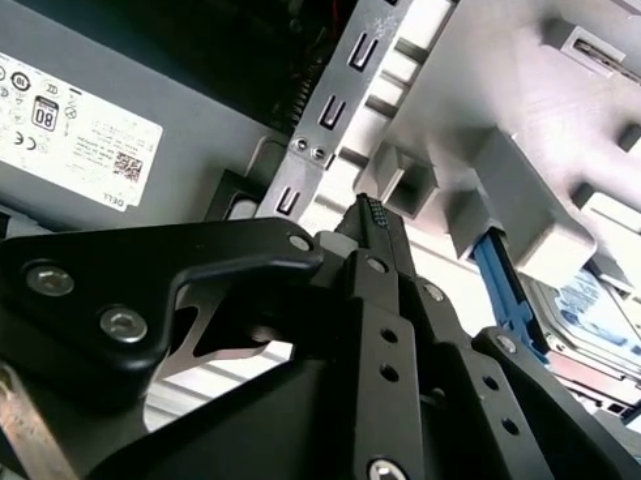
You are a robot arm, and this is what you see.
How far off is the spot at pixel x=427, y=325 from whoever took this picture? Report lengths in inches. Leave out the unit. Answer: 4.3
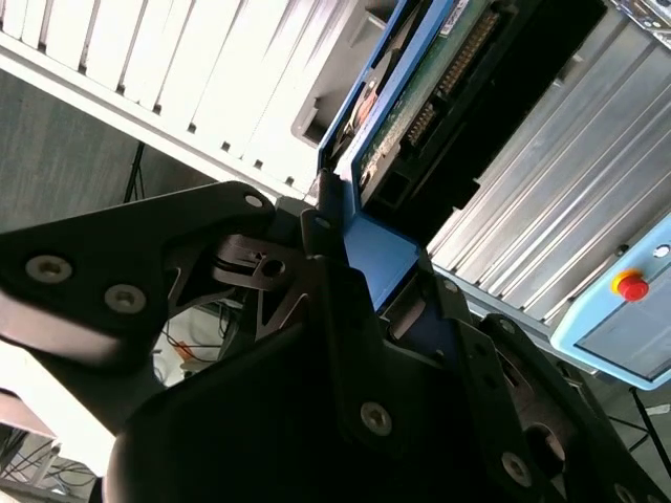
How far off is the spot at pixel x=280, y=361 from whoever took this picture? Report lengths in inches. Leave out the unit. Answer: 2.9
